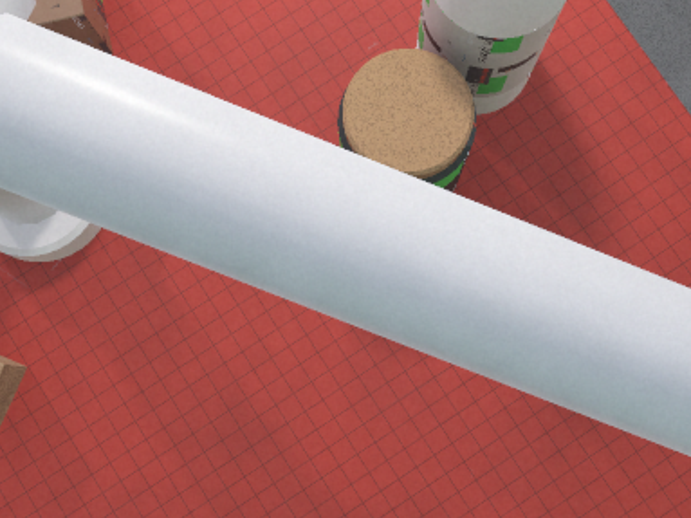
distance from camera to the jar at (x=410, y=116) (m) ... 0.584
depth to the spot at pixel (x=381, y=67) (m) ... 0.588
range the jar at (x=410, y=116) to the spot at pixel (x=358, y=103) (m) ... 0.029
the spot at pixel (x=381, y=67) distance from the spot at pixel (x=264, y=109) (m) ... 0.146
distance from the spot at pixel (x=125, y=64) to the spot at pixel (x=601, y=154) (m) ... 0.429
depth reading for the spot at pixel (x=601, y=154) (m) ... 0.706
